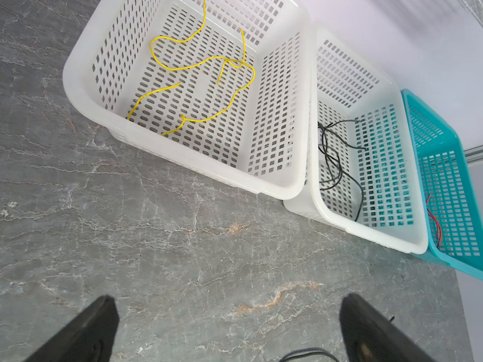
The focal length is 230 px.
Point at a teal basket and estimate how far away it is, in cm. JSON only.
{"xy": [464, 251], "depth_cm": 52.7}
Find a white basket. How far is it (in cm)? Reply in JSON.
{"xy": [249, 149], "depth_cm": 37.8}
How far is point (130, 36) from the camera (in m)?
0.288
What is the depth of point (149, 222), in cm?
29.0
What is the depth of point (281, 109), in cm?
35.8
